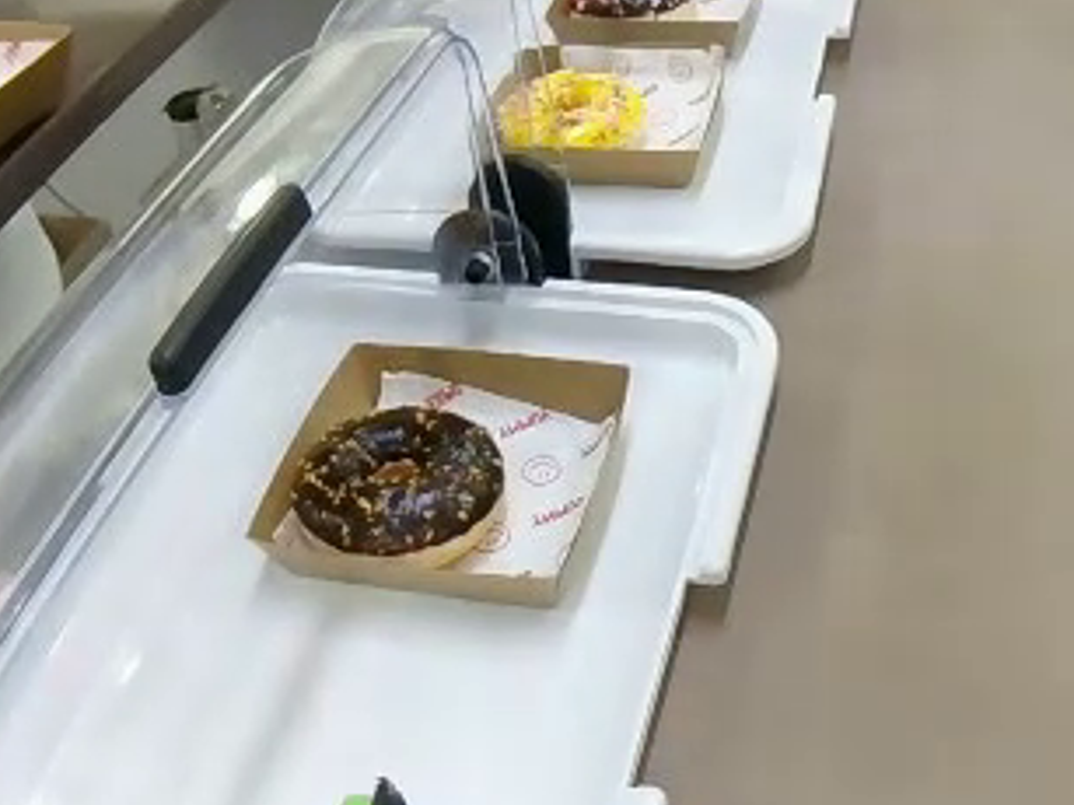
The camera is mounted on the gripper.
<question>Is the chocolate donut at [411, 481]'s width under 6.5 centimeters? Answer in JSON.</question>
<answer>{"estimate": false}</answer>
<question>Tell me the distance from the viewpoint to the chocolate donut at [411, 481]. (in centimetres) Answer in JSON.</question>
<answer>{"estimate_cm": 54.0}</answer>
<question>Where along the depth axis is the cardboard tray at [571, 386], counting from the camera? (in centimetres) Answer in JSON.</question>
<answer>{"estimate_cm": 58.8}</answer>
